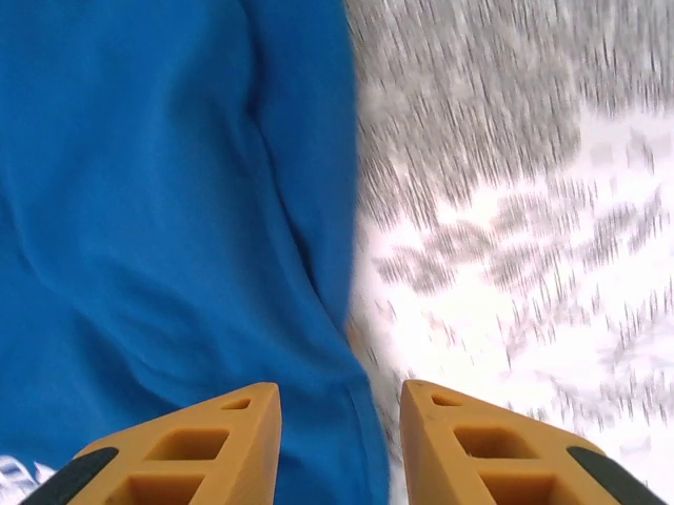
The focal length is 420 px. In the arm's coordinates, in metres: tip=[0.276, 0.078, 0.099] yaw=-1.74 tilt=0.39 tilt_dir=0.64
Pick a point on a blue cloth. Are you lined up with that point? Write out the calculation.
Blue cloth: at (179, 137)
Spot straight below the gripper: (398, 294)
Gap right in the picture ≈ -0.077 m
Gap up in the picture ≈ 0.063 m
Picture right, in the arm's axes = (cos(yaw), sin(yaw)) = (cos(-1.74), sin(-1.74)) = (-0.168, -0.986)
Picture up, in the arm's axes = (-sin(yaw), cos(yaw)) = (0.986, -0.168)
Move = gap right × picture right + gap up × picture up = -0.077 × (-0.168, -0.986) + 0.063 × (0.986, -0.168) = (0.075, 0.065) m
New position = tip + move = (0.276, 0.078) + (0.075, 0.065) = (0.351, 0.143) m
Length of the move = √(0.075² + 0.065²) = 0.099 m
Lined up (within 0.02 m)? 0.099 ≥ 0.02, so no
